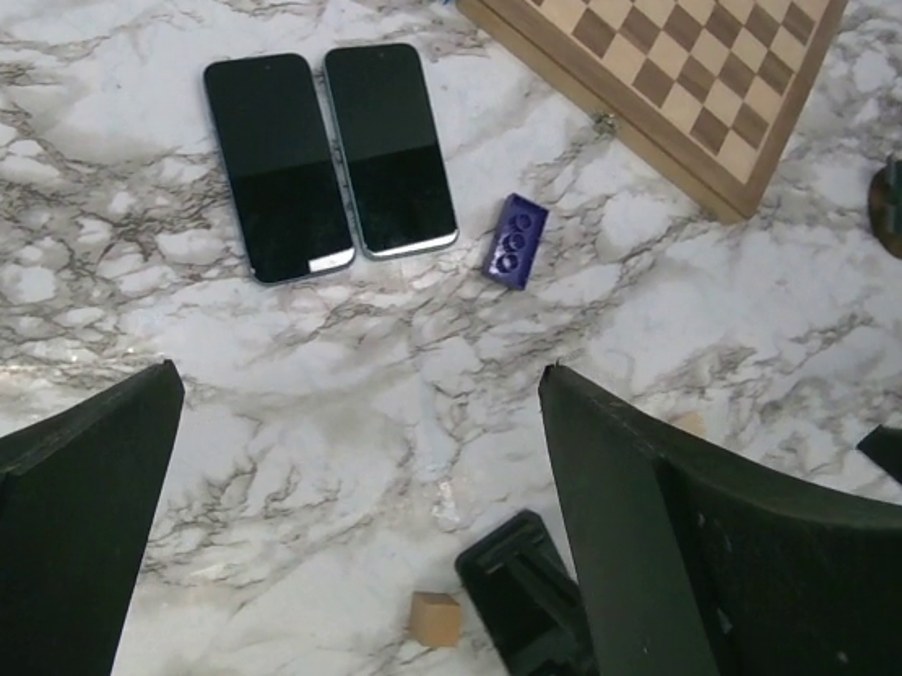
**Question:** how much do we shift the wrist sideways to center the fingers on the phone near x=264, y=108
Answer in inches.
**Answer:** 2.8in left

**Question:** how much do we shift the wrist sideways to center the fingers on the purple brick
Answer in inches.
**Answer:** 4.1in right

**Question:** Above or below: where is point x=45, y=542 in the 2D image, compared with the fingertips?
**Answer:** below

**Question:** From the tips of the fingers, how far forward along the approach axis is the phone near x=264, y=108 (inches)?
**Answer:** ~10.9in

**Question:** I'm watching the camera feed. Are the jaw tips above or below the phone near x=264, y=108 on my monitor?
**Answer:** below

